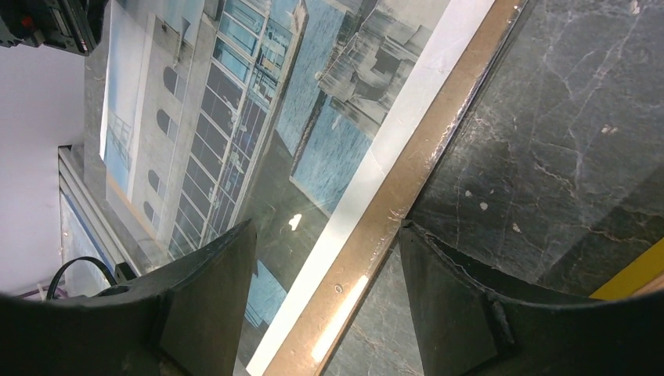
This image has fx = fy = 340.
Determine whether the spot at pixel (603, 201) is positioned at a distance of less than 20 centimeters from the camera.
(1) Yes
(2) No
(1) Yes
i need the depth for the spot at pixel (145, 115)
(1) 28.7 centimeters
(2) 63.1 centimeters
(1) 28.7 centimeters
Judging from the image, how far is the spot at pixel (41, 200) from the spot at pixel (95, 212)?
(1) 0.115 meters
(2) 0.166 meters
(2) 0.166 meters
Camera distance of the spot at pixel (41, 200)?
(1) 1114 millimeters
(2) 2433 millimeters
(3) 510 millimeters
(3) 510 millimeters
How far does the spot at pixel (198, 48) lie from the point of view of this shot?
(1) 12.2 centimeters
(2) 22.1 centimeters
(2) 22.1 centimeters
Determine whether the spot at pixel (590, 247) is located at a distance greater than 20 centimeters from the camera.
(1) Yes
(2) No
(2) No
